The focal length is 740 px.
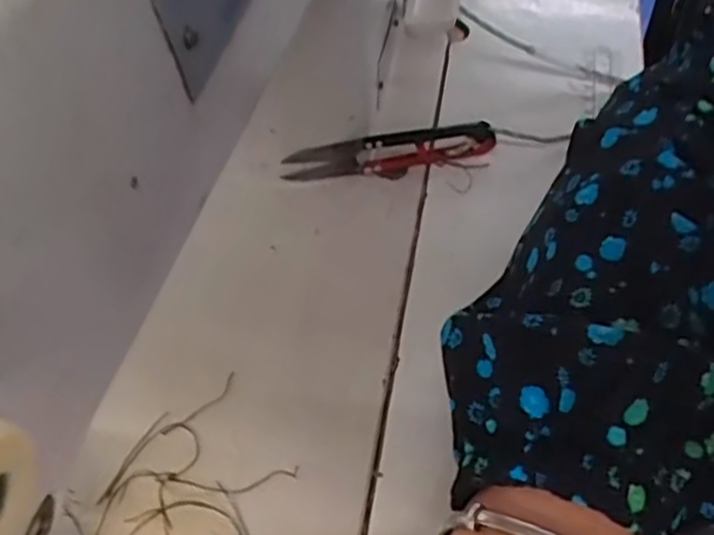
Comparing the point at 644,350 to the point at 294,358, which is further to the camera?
the point at 294,358

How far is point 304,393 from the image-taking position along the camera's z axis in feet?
1.012

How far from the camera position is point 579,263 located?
267 millimetres

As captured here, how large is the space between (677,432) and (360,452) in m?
0.116

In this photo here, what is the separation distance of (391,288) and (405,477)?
0.297ft

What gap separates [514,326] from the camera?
0.248m

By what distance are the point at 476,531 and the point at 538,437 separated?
0.113ft

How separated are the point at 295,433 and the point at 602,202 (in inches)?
5.86

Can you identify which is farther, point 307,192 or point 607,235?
point 307,192

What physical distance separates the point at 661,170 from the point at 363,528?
0.569ft

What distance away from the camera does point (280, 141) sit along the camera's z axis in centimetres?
34.3

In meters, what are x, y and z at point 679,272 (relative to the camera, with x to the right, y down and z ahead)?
(0.112, 0.002, 0.258)

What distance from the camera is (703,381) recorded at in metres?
0.230

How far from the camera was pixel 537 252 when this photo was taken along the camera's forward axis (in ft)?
0.976

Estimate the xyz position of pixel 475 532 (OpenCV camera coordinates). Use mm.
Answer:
(36, 79, 222)

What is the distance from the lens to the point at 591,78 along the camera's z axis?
1.366ft

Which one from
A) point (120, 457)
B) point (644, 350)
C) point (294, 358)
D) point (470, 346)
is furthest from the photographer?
point (294, 358)

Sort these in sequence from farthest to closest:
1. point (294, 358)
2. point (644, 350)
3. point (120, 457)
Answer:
point (294, 358), point (120, 457), point (644, 350)

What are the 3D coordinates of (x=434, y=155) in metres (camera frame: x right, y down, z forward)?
(0.039, -0.057, 0.374)

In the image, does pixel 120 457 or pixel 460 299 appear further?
pixel 460 299

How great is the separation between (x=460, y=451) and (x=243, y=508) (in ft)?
0.281

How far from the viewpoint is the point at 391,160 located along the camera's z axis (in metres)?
0.370

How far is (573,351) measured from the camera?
0.232 m
